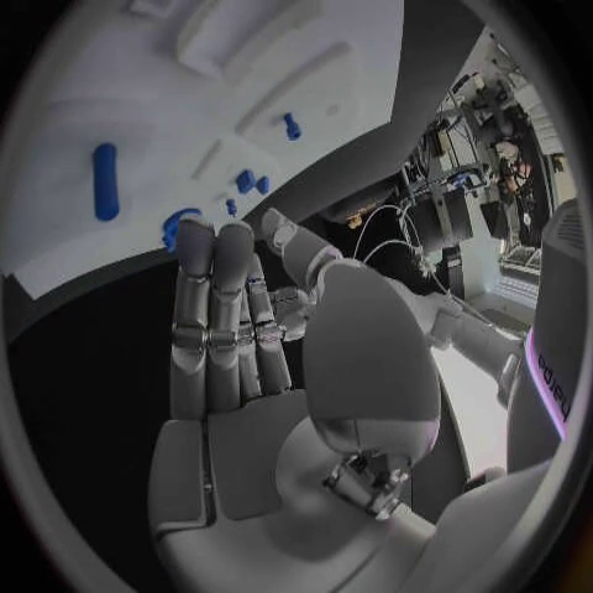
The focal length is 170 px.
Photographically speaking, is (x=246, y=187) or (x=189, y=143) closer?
(x=189, y=143)

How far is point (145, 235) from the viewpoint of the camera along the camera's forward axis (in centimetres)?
17.1

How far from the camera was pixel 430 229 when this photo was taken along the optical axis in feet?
2.965

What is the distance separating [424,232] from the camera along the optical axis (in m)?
0.941

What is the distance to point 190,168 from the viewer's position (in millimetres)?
128

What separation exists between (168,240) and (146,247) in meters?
0.046

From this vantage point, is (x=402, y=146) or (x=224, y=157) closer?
(x=224, y=157)

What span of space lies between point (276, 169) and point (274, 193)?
97 mm

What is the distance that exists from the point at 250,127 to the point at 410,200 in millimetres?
1183

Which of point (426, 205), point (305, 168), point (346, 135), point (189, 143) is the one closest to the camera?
point (189, 143)

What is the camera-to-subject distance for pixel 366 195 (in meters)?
1.170

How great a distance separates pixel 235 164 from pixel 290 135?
76 mm

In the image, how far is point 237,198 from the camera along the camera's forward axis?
24.0 cm

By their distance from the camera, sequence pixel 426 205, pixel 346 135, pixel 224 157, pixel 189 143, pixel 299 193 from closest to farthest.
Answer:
pixel 189 143
pixel 224 157
pixel 346 135
pixel 299 193
pixel 426 205

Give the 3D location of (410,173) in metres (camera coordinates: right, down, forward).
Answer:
(1.333, -1.092, 1.378)

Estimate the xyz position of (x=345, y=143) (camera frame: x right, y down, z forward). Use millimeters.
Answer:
(86, -194, 215)

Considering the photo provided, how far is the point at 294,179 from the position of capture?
28.8 cm

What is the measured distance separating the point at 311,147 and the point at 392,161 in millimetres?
325

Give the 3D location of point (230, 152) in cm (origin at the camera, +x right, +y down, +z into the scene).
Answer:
(-6.2, -11.6, 13.8)

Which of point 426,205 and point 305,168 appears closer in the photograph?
point 305,168

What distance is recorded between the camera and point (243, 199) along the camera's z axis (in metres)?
0.254

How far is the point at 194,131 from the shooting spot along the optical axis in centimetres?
9.3

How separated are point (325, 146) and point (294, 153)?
50 mm
